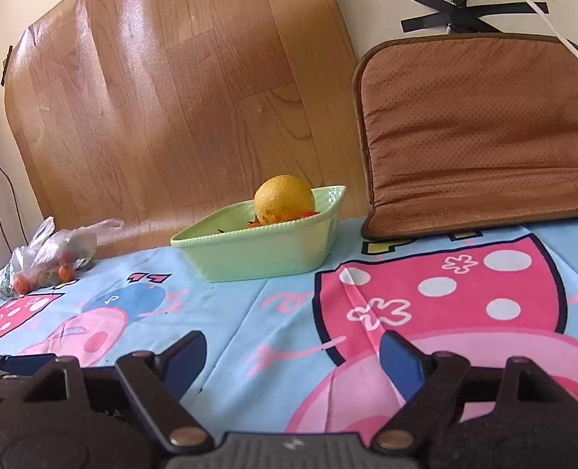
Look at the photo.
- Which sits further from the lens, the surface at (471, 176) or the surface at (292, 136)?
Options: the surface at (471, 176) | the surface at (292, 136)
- the surface at (292, 136)
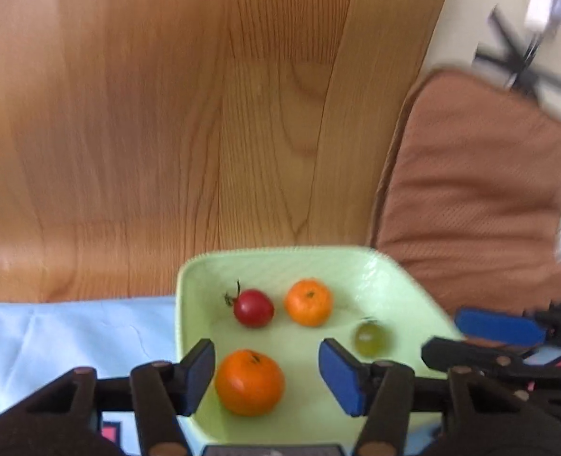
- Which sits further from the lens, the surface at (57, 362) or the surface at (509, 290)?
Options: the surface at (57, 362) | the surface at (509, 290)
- the surface at (509, 290)
